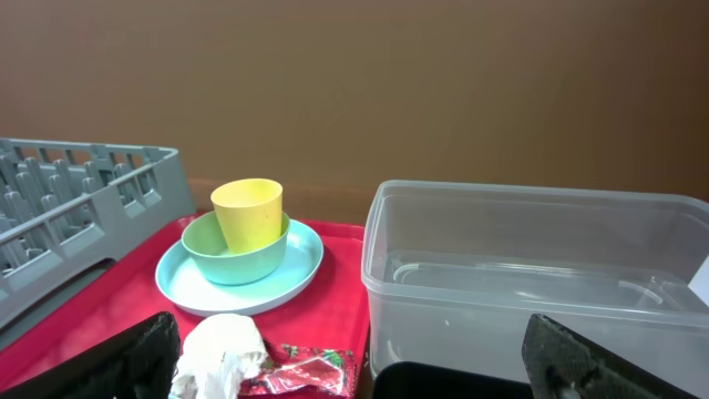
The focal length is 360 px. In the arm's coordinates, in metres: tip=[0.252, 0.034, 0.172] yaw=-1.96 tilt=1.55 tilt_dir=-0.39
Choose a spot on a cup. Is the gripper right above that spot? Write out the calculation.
Cup: pixel (247, 200)
Spot straight below the gripper: below the picture
Error right in the picture ~ -0.117 m
Error up in the picture ~ 0.286 m
Picture right, in the arm's axes = (cos(yaw), sin(yaw)) = (cos(-1.96), sin(-1.96)) = (-0.379, -0.925)
Picture up, in the arm's axes = (-sin(yaw), cos(yaw)) = (0.925, -0.379)
Move = error right * picture right + error up * picture up = -0.117 * (-0.379, -0.925) + 0.286 * (0.925, -0.379) = (0.309, 0.000) m
New position = tip + move = (0.252, 0.034) + (0.309, 0.000) = (0.561, 0.034) m
Length of the move = sqrt(0.309**2 + 0.000**2) = 0.309 m
Lined up (within 0.02 m)? 0.309 >= 0.02, so no
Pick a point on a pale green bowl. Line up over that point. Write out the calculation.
Pale green bowl: pixel (229, 269)
Spot straight below the gripper: below the picture
Error right in the picture ~ -0.124 m
Error up in the picture ~ 0.223 m
Picture right, in the arm's axes = (cos(yaw), sin(yaw)) = (cos(-1.96), sin(-1.96)) = (-0.379, -0.925)
Picture up, in the arm's axes = (-sin(yaw), cos(yaw)) = (0.925, -0.379)
Move = error right * picture right + error up * picture up = -0.124 * (-0.379, -0.925) + 0.223 * (0.925, -0.379) = (0.253, 0.030) m
New position = tip + move = (0.252, 0.034) + (0.253, 0.030) = (0.505, 0.064) m
Length of the move = sqrt(0.253**2 + 0.030**2) = 0.255 m
Lined up already (within 0.02 m)? 0.255 >= 0.02, so no
